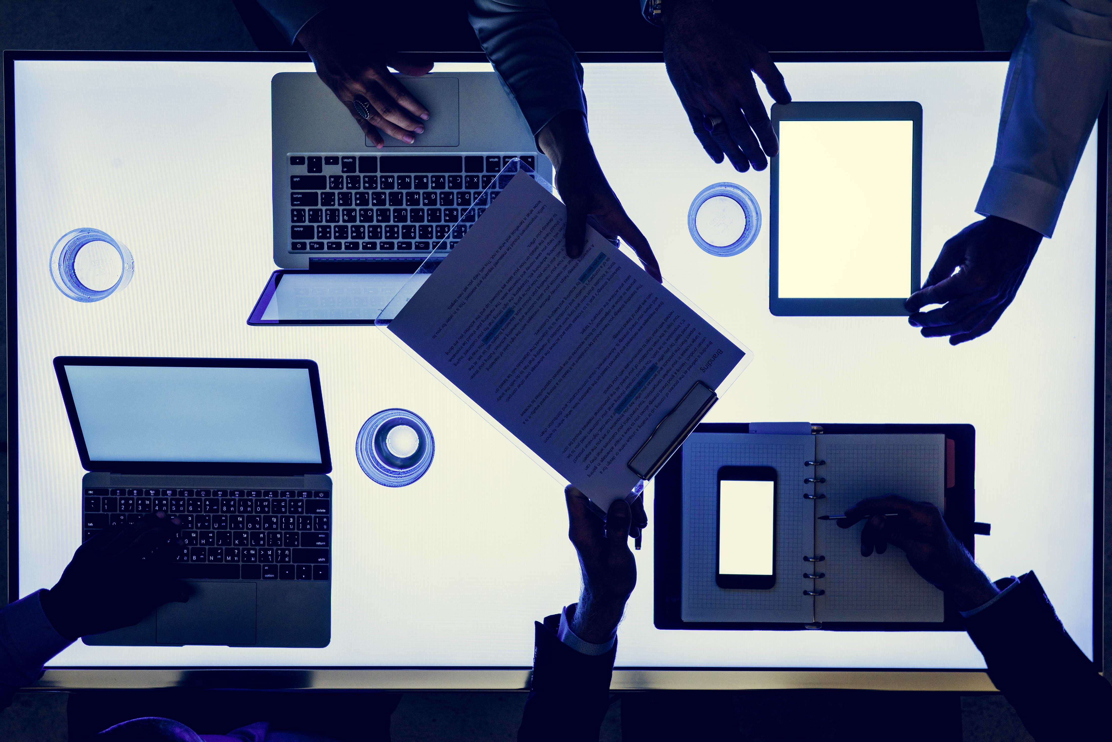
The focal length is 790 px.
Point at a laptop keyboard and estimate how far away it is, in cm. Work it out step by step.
Pixel: (228, 530)
Edges: (83, 510), (330, 543)
Size in the image = sqrt((330 - 83)^2 + (543 - 510)^2) = 249 px
Real size: about 28.5 cm
Distance from the camera = focal length * real size / size in the image = 790 * 28.5 / 249 = 90.4 cm
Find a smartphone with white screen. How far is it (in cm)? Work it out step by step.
Pixel: (746, 527)
Edges: (745, 587), (747, 466)
Size in the image = sqrt((747 - 745)^2 + (587 - 466)^2) = 121 px
Real size: about 13.6 cm
Distance from the camera = focal length * real size / size in the image = 790 * 13.6 / 121 = 88.8 cm
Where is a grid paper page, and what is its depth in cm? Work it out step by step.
Pixel: (706, 526)
Edges: (746, 433), (746, 620)
Size in the image = 620 - 433 = 187 px
Real size: about 20.9 cm
Distance from the camera = focal length * real size / size in the image = 790 * 20.9 / 187 = 88.3 cm
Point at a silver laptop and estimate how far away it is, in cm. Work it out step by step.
Pixel: (215, 490)
Edges: (135, 358), (306, 645)
Size in the image = sqrt((306 - 135)^2 + (645 - 358)^2) = 334 px
Real size: about 38.0 cm
Distance from the camera = focal length * real size / size in the image = 790 * 38.0 / 334 = 89.9 cm
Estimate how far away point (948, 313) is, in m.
0.883
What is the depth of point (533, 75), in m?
0.848
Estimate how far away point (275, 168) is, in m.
0.889
